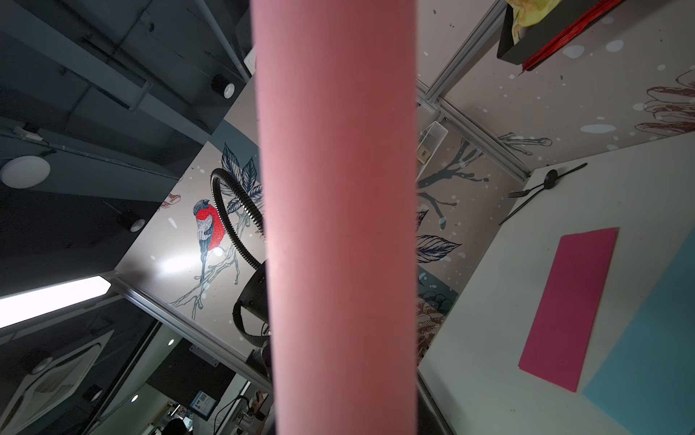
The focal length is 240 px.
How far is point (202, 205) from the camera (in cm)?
80.0
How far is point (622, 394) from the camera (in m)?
0.339
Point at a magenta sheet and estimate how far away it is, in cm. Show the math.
Position in the image: (554, 354)
Edge pixels: (546, 380), (586, 232)
Apparent span = sqrt((586 - 546)**2 + (380 - 232)**2) = 153 px
True span ~ 29.5 cm
Distance from the camera = focal length * true span / apparent span = 240 * 29.5 / 153 = 46.3 cm
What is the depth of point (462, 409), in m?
0.543
